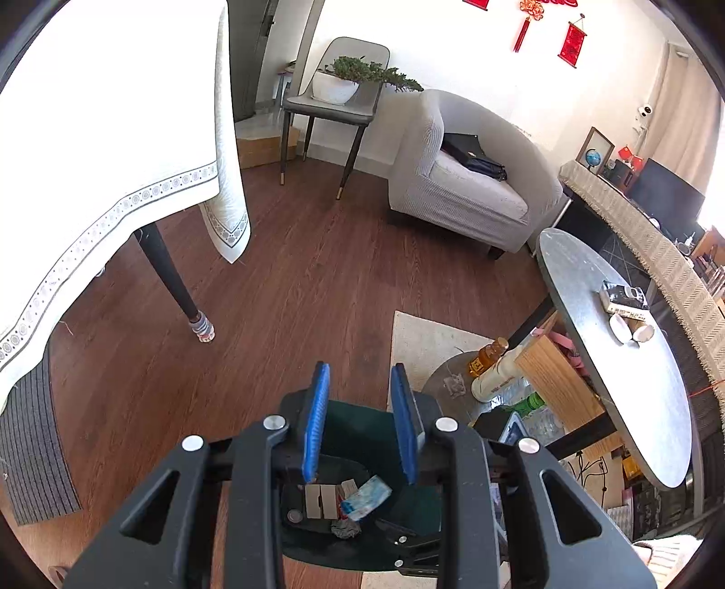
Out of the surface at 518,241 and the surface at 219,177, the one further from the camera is the surface at 518,241.
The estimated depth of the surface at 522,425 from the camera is seventeen centimetres.
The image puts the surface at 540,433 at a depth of thirty-seven centimetres.
